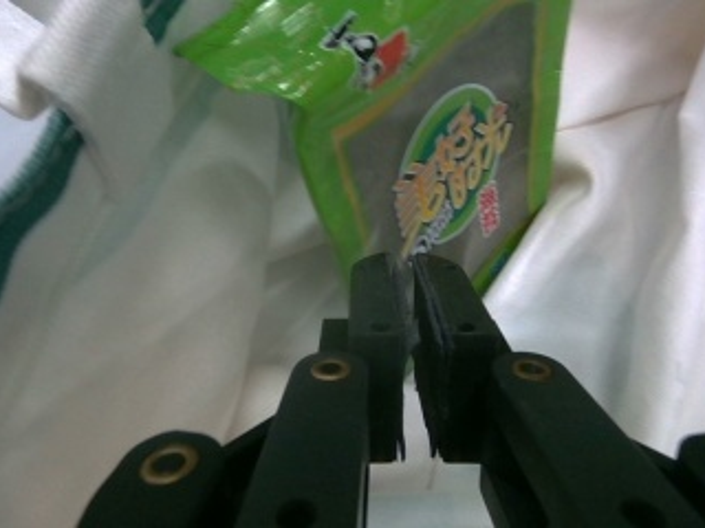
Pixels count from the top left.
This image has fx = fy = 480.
Along the viewing direction, how far away is the green pouch at pixel [419, 133]?

129 millimeters.

For this image, determine the depth of the point at [576, 357].

171 millimeters.

Which lies at a shorter distance from the camera: the point at [331, 388] or the point at [576, 95]?

The point at [331, 388].

What's the depth to the point at [677, 245]?

163 millimeters.

In terms of depth, which comes first from the camera: the point at [362, 267] or the point at [335, 282]?

The point at [362, 267].

Camera-to-point at [291, 273] range?

194 millimeters.

